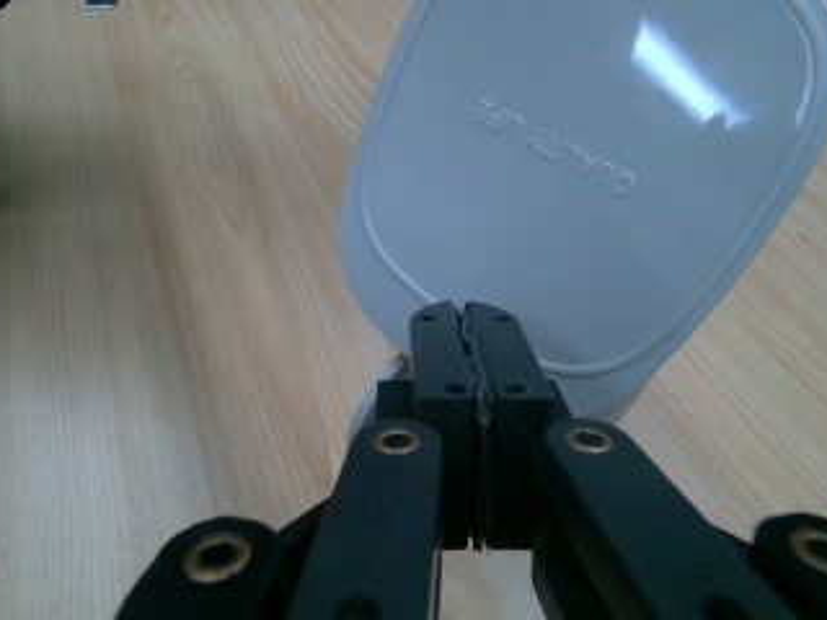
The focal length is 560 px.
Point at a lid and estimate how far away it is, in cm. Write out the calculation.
Pixel: (603, 169)
Opposite edges: (378, 90), (772, 233)
Size in the image = sqrt((772 - 378)^2 + (233 - 90)^2) = 419 px
True size: about 9.3 cm
Depth = focal length * true size / size in the image = 560 * 9.3 / 419 = 12.4 cm
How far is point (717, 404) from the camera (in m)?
0.243
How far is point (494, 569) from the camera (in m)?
0.193
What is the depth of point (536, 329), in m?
0.127
